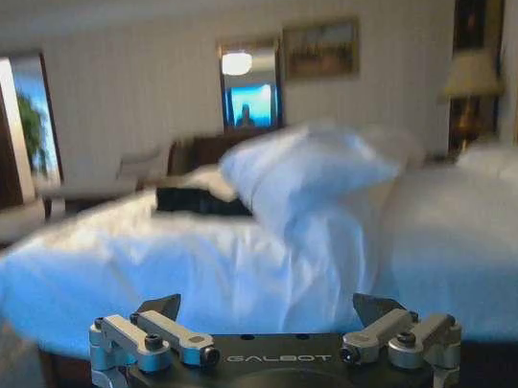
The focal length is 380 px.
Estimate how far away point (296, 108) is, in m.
4.281
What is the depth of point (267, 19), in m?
4.137
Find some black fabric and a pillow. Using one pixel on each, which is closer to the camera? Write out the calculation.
Black fabric: pixel (172, 199), depth ~ 128.0 cm
Pillow: pixel (289, 171), depth ~ 94.0 cm
Depths: 94.0 < 128.0
Closer: pillow
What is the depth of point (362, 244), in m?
0.830
